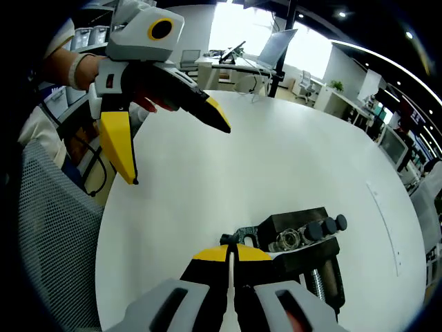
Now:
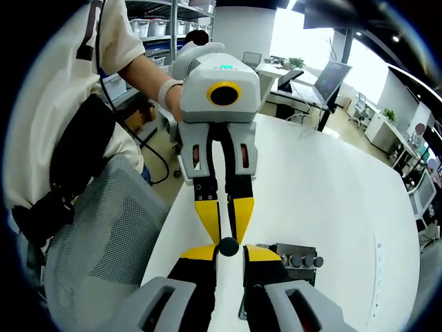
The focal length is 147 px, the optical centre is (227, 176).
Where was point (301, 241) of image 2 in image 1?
[299, 206]
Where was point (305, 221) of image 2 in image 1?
[291, 182]
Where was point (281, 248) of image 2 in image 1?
[280, 221]
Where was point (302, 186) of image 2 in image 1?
[271, 144]
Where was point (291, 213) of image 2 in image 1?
[269, 176]
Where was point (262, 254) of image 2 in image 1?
on the gripper
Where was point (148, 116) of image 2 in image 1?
[93, 133]
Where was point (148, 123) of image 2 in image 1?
[94, 139]
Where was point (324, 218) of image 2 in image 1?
[311, 174]
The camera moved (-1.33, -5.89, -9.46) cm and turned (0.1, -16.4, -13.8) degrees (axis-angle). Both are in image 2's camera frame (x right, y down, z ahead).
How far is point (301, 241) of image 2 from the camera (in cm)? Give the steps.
Match in image 1: (299, 206)
Lens distortion: too large to triangulate
Estimated depth ≈ 25.6 cm
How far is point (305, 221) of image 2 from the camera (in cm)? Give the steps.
Match in image 1: (291, 182)
Lens distortion: too large to triangulate
Estimated depth ≈ 28.5 cm
